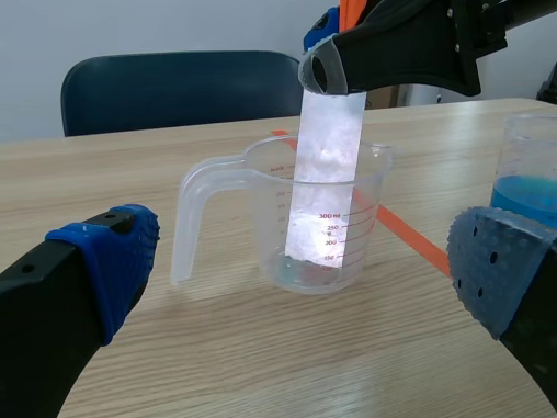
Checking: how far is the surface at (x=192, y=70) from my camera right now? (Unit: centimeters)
Depth: 68.6 cm.
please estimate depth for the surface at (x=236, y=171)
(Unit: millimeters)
I'd say 249 mm.
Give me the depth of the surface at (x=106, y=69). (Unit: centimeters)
I'd estimate 63.9 cm.
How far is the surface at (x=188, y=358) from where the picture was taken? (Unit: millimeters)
The surface at (x=188, y=358) sits about 233 mm away.
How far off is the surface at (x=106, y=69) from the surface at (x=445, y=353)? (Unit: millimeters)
Looks like 602 mm.
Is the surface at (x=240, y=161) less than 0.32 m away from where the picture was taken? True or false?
true
